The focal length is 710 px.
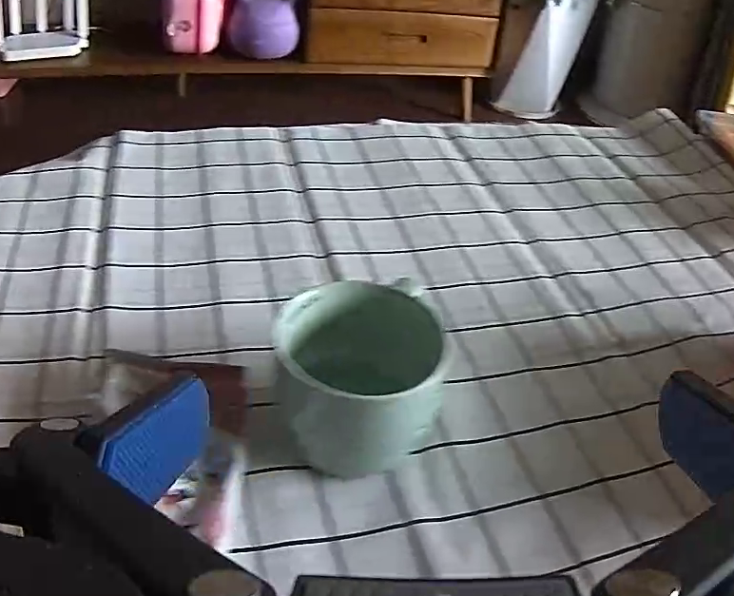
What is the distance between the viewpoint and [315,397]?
0.318m

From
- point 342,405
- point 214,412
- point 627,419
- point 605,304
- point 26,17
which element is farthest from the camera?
point 26,17

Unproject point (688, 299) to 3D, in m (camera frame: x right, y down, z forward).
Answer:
(0.247, 0.006, 0.514)

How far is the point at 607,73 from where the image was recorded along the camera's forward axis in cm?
192.7

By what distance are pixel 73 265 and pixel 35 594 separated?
45.4 centimetres

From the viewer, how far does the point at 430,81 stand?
6.427ft

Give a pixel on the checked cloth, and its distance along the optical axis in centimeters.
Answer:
(443,203), 59.4 centimeters

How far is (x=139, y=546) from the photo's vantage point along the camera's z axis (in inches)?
2.84

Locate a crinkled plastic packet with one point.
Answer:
(201,465)

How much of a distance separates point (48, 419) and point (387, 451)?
0.619 ft

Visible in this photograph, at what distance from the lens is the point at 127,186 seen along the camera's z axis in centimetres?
56.6

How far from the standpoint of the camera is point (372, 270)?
1.686 feet

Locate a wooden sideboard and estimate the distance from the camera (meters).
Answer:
(405,4), 1.632 meters

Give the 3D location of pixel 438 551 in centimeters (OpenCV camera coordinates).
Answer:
(3.3, 12.5, 33.3)

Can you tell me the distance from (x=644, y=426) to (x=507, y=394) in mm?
88

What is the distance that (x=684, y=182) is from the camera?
0.671 metres

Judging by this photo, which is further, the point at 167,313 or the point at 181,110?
the point at 181,110

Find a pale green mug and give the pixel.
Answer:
(359,376)

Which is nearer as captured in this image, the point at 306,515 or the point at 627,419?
the point at 306,515

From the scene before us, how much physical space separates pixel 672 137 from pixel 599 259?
287mm

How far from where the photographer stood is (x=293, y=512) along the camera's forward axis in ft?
1.131
